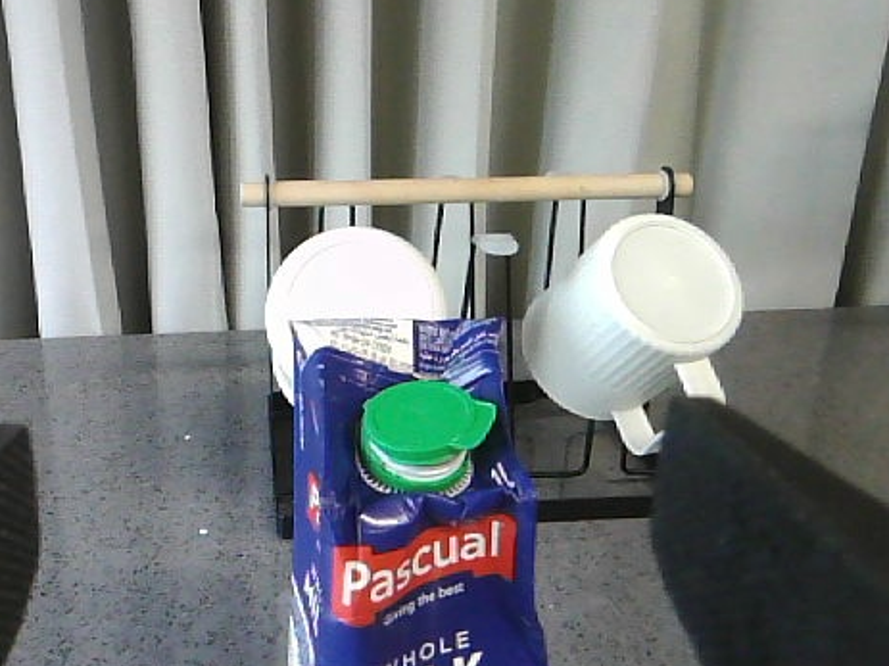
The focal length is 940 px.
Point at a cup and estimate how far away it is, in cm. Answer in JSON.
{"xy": [646, 306], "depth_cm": 43.9}
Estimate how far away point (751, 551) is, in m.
0.08
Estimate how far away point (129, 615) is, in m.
0.45
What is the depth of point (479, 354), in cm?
27.2
